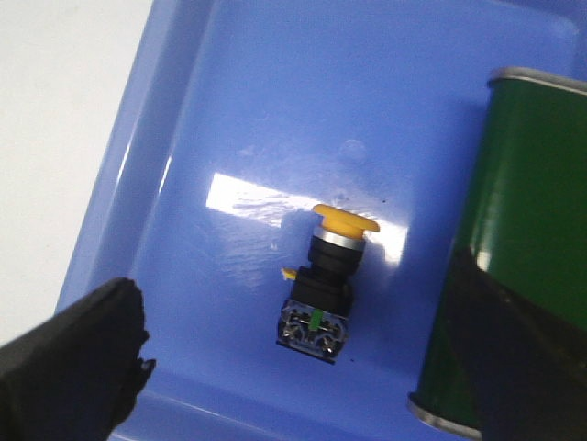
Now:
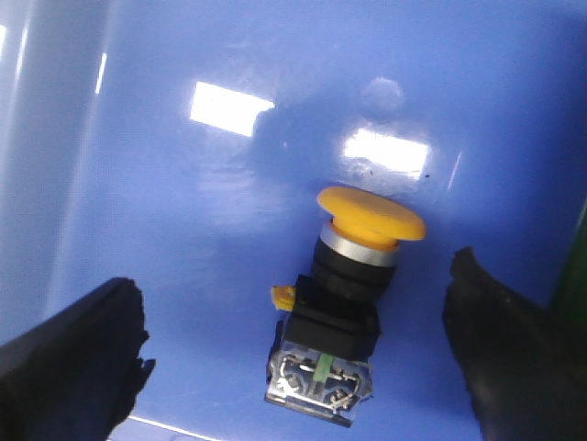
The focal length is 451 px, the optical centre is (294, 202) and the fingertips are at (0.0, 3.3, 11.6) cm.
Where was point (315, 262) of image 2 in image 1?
[311, 249]
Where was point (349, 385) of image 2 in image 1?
[333, 333]
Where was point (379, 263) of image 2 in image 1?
[351, 247]
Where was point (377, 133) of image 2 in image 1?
[351, 175]
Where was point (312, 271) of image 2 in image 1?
[308, 259]
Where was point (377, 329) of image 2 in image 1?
[351, 295]
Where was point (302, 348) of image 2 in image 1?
[301, 305]
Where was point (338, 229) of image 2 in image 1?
[325, 226]
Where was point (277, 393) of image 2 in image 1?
[285, 339]
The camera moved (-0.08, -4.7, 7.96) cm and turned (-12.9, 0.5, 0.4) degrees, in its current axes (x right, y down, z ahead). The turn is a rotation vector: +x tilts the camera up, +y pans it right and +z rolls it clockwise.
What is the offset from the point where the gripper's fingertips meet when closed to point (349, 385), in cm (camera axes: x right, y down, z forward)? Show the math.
Match in image 1: (333, 333)
Lens distortion: small
With the camera's turn undone = (333, 333) rotated by (12.9, -0.5, -0.4) degrees = (328, 228)
Parallax in y = 228 − 385 = -157 px
Pixels from centre = 228 − 202 = 26 px
Depth = (focal length × move down − pixels from centre × move ahead) / parallax = (451 × (-4.7) − 26 × 7.96) / (-157) = (-2119.7 − 206.96) / (-157) = -2326.66 / (-157) = 14.8 cm
Right of the camera = (x − centre x) × depth / focal length = (349 − 294) × 14.8 / 451 = 1.8 cm
Down from the camera = (y − centre y) × depth / focal length = (385 − 202) × 14.8 / 451 = 6.0 cm
From the fingertips = (right, down, depth) − fingertips = (1.8, 6.0, 14.8) − (0.0, 3.3, 11.6) = (1.8, 2.7, 3.2) cm
Between the fingers? no
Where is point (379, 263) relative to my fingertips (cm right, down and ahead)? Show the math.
Match in image 1: (351, 247)
Lens distortion: small
With the camera's turn undone = (351, 247) rotated by (12.9, -0.5, -0.4) degrees = (347, 145)
Parallax in y = 145 − 263 = -118 px
Pixels from centre = 145 − 202 = -57 px
Depth = (focal length × move down − pixels from centre × move ahead) / parallax = (451 × (-4.7) − (-57) × 7.96) / (-118) = (-2119.7 − (-453.72)) / (-118) = -1665.98 / (-118) = 14.1 cm
Right of the camera = (x − centre x) × depth / focal length = (379 − 294) × 14.1 / 451 = 2.7 cm
Down from the camera = (y − centre y) × depth / focal length = (263 − 202) × 14.1 / 451 = 1.9 cm
From the fingertips = (right, down, depth) − fingertips = (2.7, 1.9, 14.1) − (0.0, 3.3, 11.6) = (2.7, -1.4, 2.5) cm
Between the fingers? no
